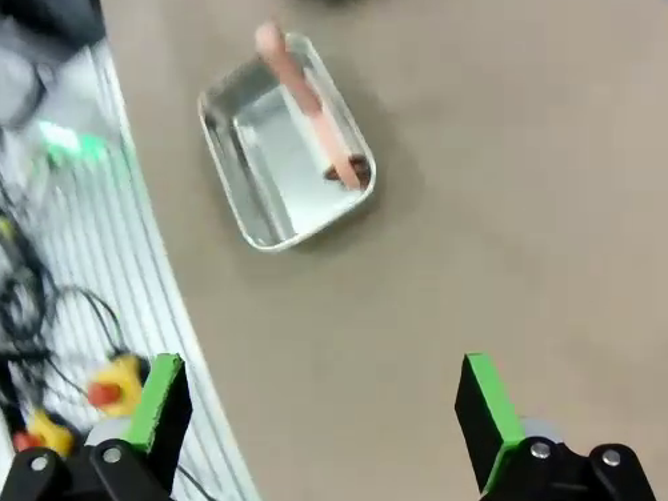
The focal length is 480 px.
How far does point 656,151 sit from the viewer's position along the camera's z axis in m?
0.347

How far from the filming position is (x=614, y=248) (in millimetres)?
353

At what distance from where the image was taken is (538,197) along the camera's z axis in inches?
14.95

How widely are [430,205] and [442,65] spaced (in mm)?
135

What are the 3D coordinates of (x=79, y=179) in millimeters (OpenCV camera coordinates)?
(-447, -124, 765)

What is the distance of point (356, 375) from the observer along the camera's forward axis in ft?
1.350

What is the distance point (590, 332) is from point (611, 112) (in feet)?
0.624

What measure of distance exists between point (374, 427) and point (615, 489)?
336 millimetres

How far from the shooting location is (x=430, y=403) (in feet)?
1.274

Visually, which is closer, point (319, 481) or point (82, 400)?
point (319, 481)

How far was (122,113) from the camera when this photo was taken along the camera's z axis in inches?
29.36

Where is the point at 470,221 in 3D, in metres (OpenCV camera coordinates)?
(0.114, -0.024, 0.396)

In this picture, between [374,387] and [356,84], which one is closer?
[374,387]

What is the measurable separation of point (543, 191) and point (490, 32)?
0.529 feet

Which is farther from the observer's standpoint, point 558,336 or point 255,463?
point 255,463

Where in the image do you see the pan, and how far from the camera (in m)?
(287, 153), 0.462 m

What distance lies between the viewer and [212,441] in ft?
2.023

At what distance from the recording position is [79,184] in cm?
76.3
